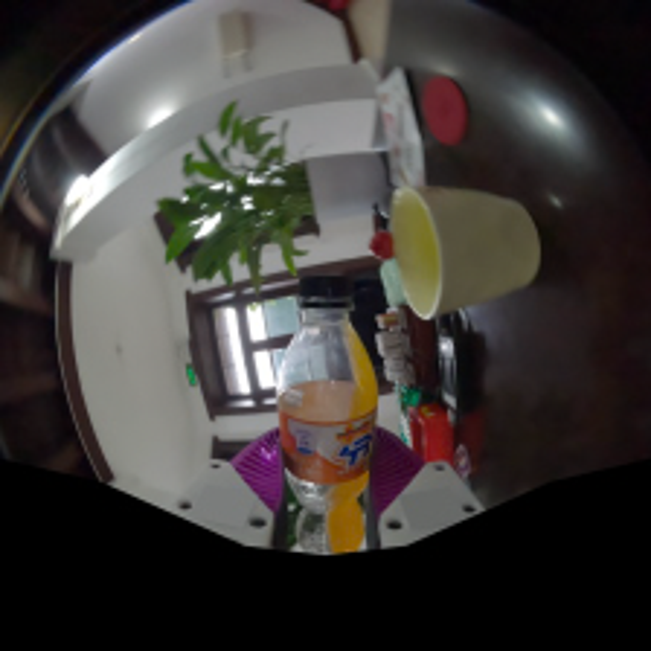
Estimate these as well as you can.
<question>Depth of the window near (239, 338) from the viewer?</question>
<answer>About 374.3 cm</answer>
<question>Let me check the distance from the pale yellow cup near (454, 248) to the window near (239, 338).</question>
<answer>About 389.7 cm</answer>
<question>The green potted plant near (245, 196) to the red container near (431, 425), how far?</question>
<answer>About 60.4 cm</answer>
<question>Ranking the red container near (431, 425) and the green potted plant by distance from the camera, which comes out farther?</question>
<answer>The green potted plant</answer>
